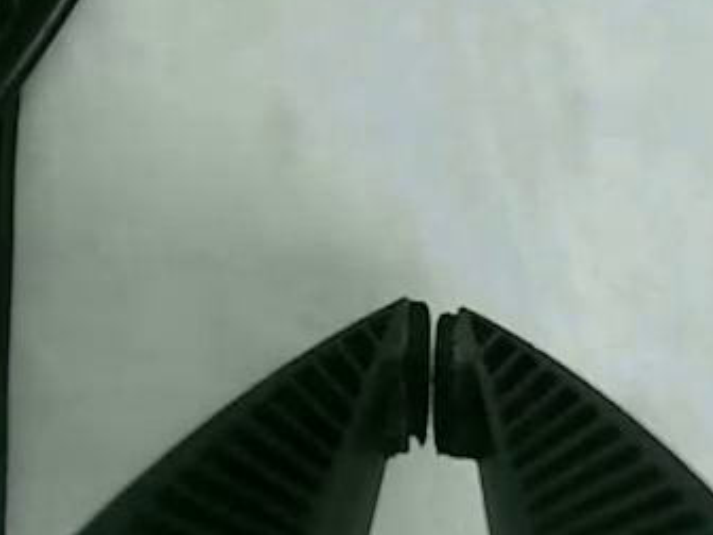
In this image, the depth of point [317, 141] is roughly 14 centimeters.
From where the picture was taken, point [306, 438] is about 11 centimeters away.
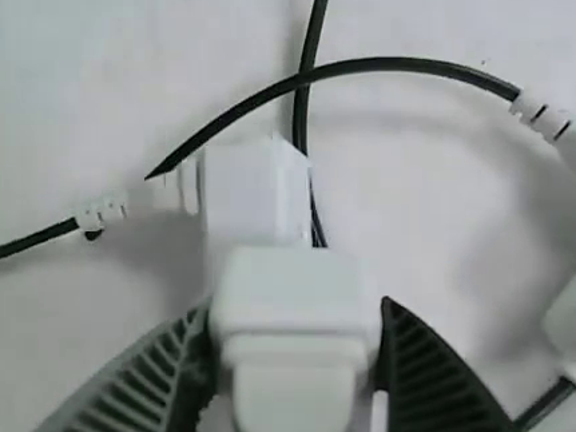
In this image, the depth of point [108, 91] is roughly 20 centimeters.
From where the picture was taken, point [255, 67] is about 20 centimeters away.
